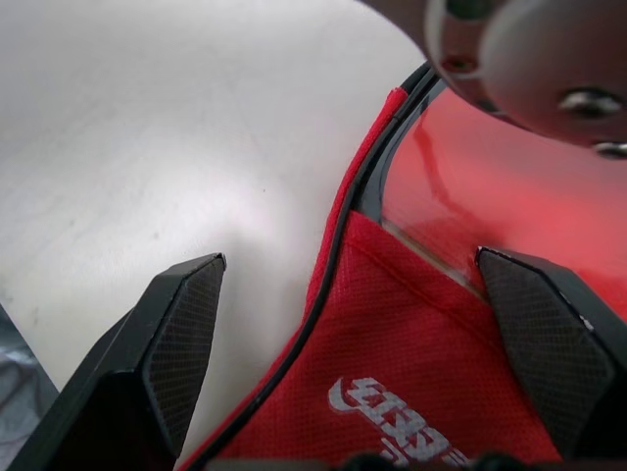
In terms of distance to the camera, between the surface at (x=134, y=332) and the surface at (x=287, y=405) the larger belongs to the surface at (x=287, y=405).
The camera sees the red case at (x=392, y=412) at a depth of 0.089 metres.
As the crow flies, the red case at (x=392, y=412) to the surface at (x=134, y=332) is 0.060 metres.
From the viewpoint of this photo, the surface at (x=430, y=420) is 0.088 metres away.
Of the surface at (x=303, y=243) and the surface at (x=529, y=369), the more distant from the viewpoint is the surface at (x=303, y=243).
